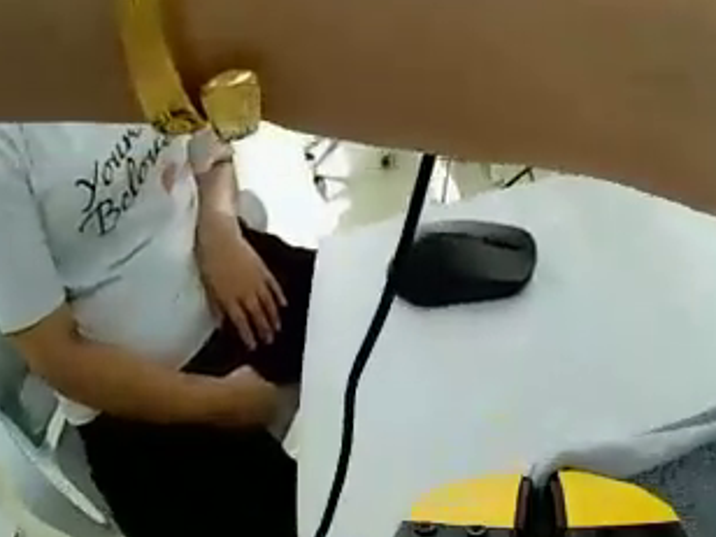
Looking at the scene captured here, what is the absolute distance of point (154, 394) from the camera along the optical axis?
0.551 m

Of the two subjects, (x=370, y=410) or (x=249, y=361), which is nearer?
(x=370, y=410)

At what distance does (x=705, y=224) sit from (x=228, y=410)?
55.6cm

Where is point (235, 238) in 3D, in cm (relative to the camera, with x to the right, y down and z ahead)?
(-16.7, -3.8, 64.7)

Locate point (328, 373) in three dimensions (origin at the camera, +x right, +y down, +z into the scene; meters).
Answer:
(-0.020, 0.064, 0.304)

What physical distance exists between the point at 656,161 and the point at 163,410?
594 mm

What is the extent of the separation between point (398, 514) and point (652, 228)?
256 mm

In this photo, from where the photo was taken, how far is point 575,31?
0.065m

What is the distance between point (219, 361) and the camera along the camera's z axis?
62.8cm

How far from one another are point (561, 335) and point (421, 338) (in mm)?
85

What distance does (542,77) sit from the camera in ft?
0.235

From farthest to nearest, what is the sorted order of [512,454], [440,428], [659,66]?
1. [440,428]
2. [512,454]
3. [659,66]

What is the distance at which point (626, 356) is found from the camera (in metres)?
0.232

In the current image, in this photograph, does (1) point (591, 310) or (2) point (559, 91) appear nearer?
(2) point (559, 91)

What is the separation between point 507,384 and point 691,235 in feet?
0.568

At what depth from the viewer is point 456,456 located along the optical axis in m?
0.227

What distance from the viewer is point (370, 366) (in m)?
0.297

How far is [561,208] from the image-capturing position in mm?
352

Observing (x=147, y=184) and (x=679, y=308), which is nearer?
(x=679, y=308)

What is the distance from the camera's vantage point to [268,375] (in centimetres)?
64.9

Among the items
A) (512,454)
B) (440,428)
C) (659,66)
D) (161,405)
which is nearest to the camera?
(659,66)

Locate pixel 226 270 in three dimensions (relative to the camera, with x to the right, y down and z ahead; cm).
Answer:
(-17.4, 0.4, 62.5)

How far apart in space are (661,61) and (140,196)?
591 mm
